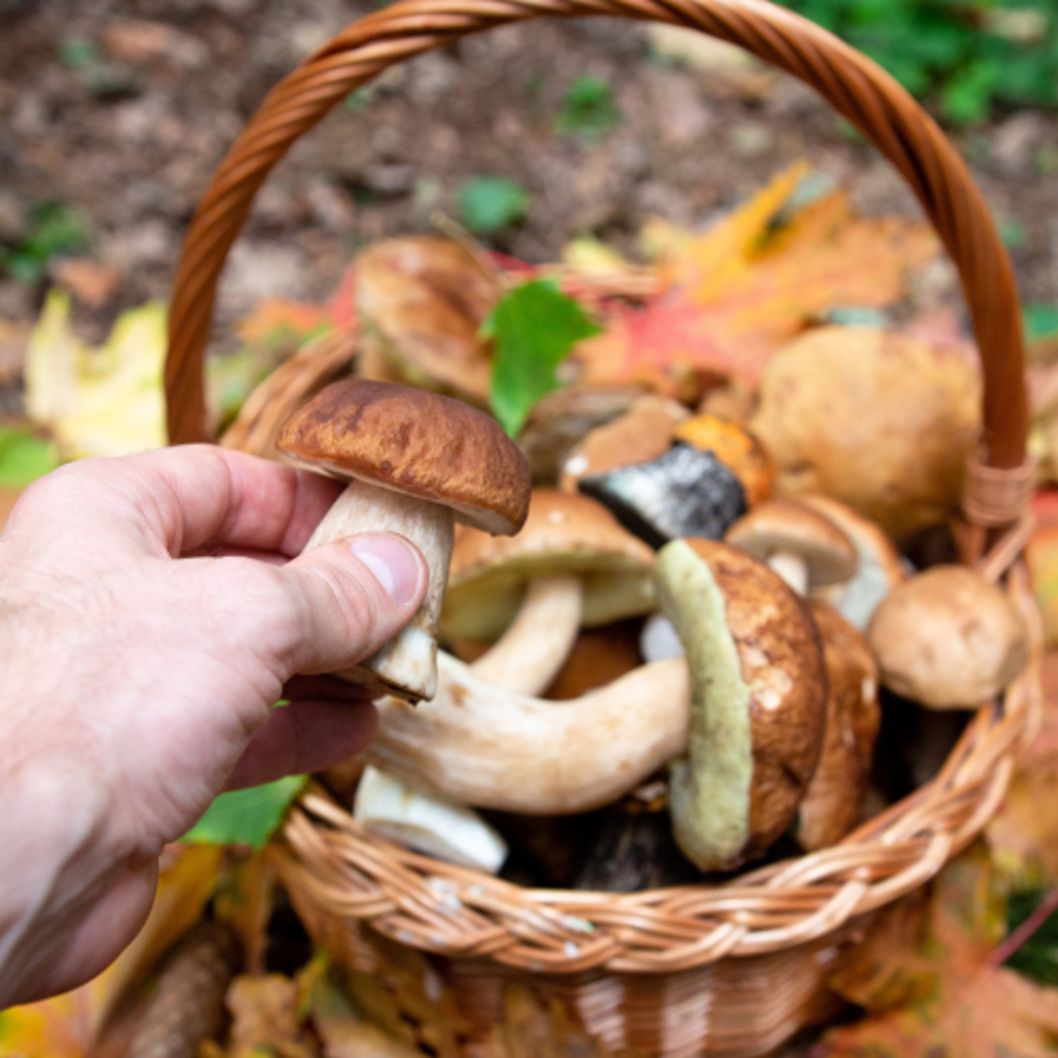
Longest visible extent of the yellow-brown mushroom cap @ [413, 449], in meters? Format: JSON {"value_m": 0.06}
How far into the scene is the fallen leaf @ [758, 288], counting from the camera, in meters? Format: JSON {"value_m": 0.54}
Estimate the camera's range to the yellow-brown mushroom cap @ [413, 449]. Answer in meters. Format: JSON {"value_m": 0.30}
